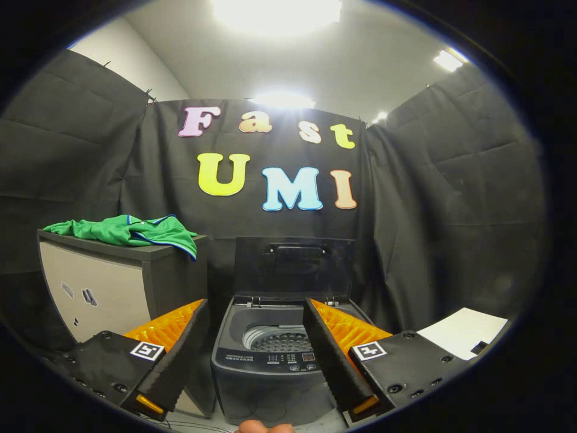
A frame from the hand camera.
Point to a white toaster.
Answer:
No white toaster in view, so I can't say.
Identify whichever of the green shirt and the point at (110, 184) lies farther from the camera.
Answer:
the point at (110, 184)
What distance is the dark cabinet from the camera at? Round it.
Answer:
8 inches
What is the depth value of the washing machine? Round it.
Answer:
11 inches
